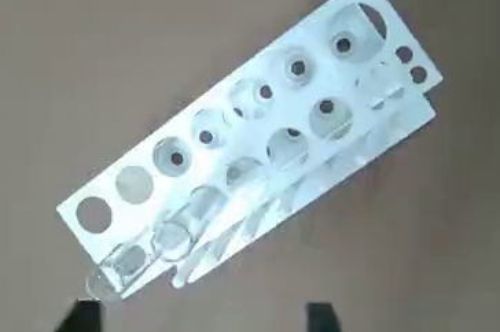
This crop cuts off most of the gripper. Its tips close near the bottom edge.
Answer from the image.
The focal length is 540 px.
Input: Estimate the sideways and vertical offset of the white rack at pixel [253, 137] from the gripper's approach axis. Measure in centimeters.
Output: Right by 1.6 cm / up by 4.0 cm
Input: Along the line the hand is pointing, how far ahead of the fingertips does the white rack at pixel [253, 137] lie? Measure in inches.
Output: 5.7 in
